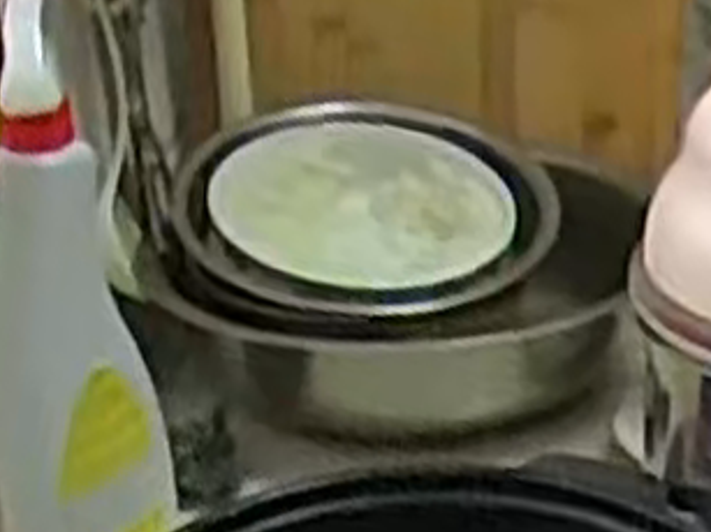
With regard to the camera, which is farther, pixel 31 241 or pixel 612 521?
pixel 31 241

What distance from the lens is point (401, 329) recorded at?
101.9 centimetres

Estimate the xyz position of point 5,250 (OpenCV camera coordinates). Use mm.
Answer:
(-161, -7, 832)

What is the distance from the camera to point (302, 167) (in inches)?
49.20

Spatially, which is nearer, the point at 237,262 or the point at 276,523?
the point at 276,523

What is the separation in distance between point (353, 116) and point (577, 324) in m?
0.328

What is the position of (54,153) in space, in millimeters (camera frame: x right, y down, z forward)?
(-134, -50, 805)

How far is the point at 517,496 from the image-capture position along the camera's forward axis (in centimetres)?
73.0

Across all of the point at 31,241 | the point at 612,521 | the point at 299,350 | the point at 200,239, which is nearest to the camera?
the point at 612,521

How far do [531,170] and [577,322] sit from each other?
0.843ft

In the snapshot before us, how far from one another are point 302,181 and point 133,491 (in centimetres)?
41.6

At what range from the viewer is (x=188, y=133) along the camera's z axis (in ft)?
4.337

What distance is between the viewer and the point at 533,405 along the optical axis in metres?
1.048

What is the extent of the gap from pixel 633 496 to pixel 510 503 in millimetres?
52

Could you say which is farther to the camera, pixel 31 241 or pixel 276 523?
pixel 31 241

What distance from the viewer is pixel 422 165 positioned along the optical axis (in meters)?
1.252

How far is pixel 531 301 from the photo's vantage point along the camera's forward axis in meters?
1.068

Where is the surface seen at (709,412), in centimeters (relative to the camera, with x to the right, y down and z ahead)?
(13.5, 5.6, 70.4)

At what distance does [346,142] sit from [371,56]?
0.584 ft

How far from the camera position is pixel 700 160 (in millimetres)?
697

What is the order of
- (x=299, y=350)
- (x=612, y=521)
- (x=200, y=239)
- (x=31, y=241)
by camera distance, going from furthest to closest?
(x=200, y=239) → (x=299, y=350) → (x=31, y=241) → (x=612, y=521)

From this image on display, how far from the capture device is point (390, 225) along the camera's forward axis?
4.111 feet

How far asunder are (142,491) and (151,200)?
0.301 metres
